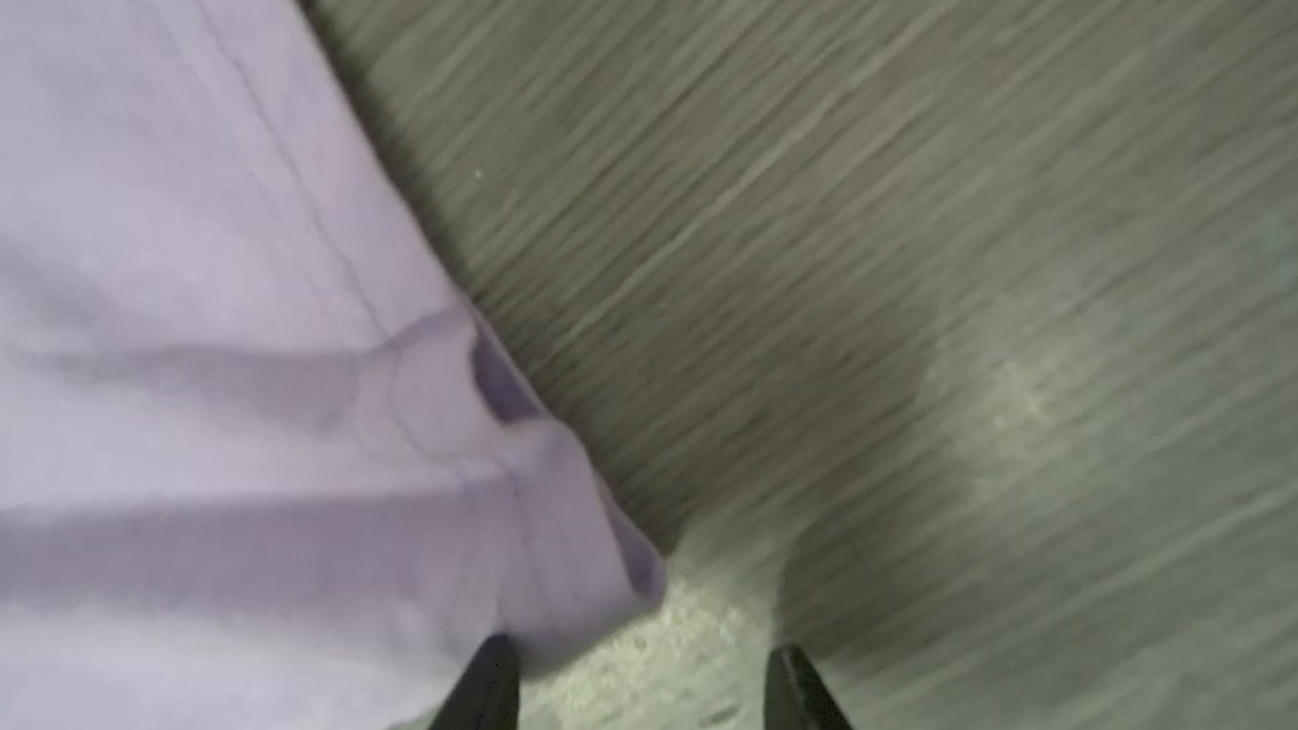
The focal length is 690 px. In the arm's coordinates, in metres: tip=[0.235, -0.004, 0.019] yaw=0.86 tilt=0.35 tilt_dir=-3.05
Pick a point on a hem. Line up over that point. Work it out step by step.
Hem: at (596, 558)
Going straight down, the gripper lands at: (656, 623)
Offset right in the picture ~ -0.008 m
Offset up in the picture ~ 0.012 m
Picture right, in the arm's axes = (cos(yaw), sin(yaw)) = (cos(0.86), sin(0.86)) = (0.652, 0.758)
Picture up, in the arm's axes = (-sin(yaw), cos(yaw)) = (-0.758, 0.652)
Move = offset right * picture right + offset up * picture up = -0.008 * (0.652, 0.758) + 0.012 * (-0.758, 0.652) = (-0.014, 0.002) m
Goal = tip + move = (0.235, -0.004) + (-0.014, 0.002) = (0.221, -0.002) m
Distance to move = sqrt((-0.014)**2 + 0.002**2) = 0.014 m
Lined up before moving (within 0.02 m)? 0.014 < 0.02, so yes
